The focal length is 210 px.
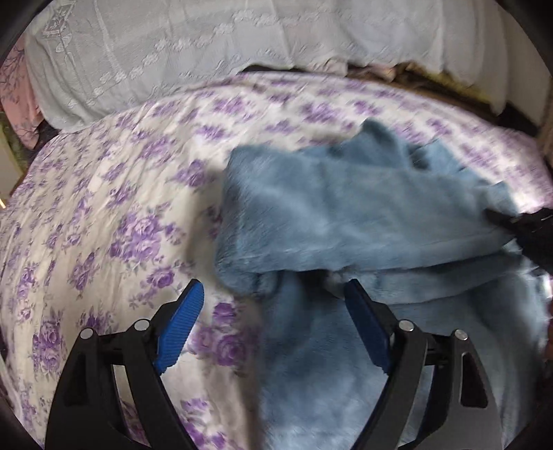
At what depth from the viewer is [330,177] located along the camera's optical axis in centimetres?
16.4

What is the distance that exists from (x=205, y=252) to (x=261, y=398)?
116mm

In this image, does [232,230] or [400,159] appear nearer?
[232,230]

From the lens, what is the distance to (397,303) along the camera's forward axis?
0.375 ft

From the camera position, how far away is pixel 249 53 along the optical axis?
414mm

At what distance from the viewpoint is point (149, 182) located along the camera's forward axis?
205mm

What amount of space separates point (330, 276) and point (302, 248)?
0.03m

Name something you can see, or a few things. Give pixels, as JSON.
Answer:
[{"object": "white lace cover", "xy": [173, 52]}]

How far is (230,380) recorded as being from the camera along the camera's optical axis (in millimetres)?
105

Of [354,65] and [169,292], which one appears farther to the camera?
[354,65]

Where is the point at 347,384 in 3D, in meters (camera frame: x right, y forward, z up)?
(0.041, 0.089, -0.086)

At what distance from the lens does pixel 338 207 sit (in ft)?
0.47

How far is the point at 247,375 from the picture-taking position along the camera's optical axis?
0.11 metres

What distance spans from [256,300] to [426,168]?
0.24 meters

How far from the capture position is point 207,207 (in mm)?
192

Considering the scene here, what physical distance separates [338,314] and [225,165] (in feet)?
0.66

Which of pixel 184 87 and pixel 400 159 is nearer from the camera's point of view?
pixel 400 159

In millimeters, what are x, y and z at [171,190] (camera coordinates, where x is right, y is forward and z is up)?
(-102, 193, 37)
